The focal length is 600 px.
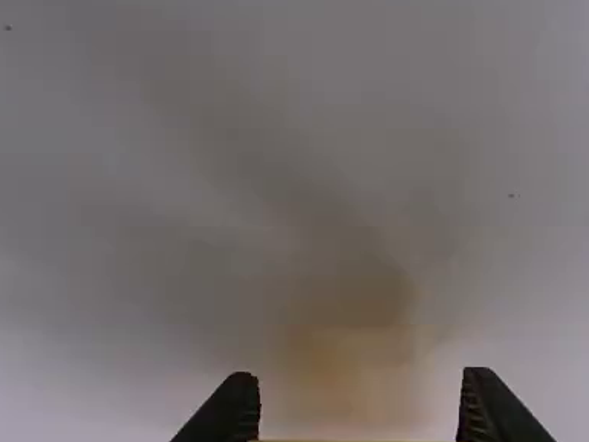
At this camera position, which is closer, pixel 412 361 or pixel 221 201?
pixel 221 201

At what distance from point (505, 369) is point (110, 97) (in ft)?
0.288

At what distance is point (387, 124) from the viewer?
75mm

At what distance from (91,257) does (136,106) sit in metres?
0.028

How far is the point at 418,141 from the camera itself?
0.077 metres

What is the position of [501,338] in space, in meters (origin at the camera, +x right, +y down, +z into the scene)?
(0.038, 0.022, 0.108)

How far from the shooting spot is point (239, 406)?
8.3 cm

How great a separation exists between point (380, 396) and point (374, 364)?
12mm

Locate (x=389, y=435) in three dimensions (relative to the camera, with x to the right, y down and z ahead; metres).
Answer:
(0.021, 0.046, 0.131)

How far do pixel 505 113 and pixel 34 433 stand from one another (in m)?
0.108

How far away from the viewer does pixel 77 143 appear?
0.251 feet

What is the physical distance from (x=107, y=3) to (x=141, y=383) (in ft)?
0.238

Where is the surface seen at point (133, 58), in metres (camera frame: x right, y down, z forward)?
(-0.018, -0.018, 0.068)

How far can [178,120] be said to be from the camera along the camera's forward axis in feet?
0.244

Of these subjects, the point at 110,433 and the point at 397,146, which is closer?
the point at 397,146

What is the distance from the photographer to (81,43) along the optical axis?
6.7 centimetres

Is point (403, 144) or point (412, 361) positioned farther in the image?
point (412, 361)

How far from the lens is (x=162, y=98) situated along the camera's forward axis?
0.237 ft

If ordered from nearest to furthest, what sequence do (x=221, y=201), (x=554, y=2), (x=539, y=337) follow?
1. (x=554, y=2)
2. (x=221, y=201)
3. (x=539, y=337)

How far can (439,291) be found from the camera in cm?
9.8

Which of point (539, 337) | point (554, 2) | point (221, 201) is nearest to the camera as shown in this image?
point (554, 2)

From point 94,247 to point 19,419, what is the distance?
5.2 cm

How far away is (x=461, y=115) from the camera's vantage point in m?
0.074
